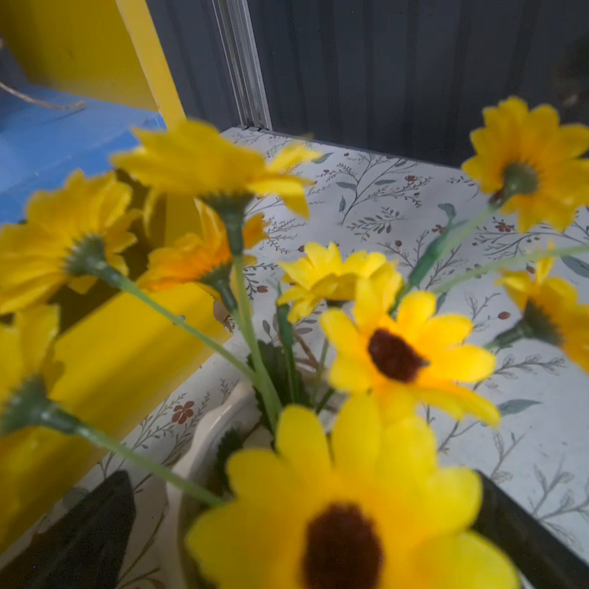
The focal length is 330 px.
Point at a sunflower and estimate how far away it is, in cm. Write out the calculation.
Location: (528, 164)
Opposite edges: (485, 108), (582, 205)
Apparent size = sqrt((582 - 485)^2 + (205 - 108)^2) = 137 px
True size ≈ 4.0 cm
Distance = focal length * true size / apparent size = 330 * 4.0 / 137 = 9.6 cm
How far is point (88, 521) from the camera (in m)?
0.077
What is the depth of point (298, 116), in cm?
53.9
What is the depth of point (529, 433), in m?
0.170
